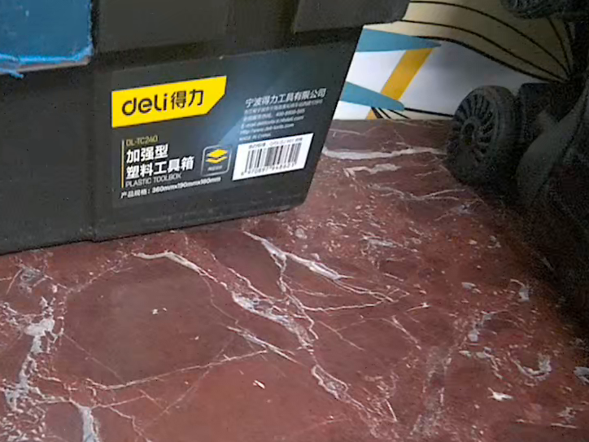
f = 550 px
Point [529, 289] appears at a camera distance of 0.332 m.
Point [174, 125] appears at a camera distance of 0.262 m.
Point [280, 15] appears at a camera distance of 0.256 m.
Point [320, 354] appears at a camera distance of 0.261 m.
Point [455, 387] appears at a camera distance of 0.264 m.
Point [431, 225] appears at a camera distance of 0.362 m.
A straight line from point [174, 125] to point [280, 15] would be 0.060 m long.
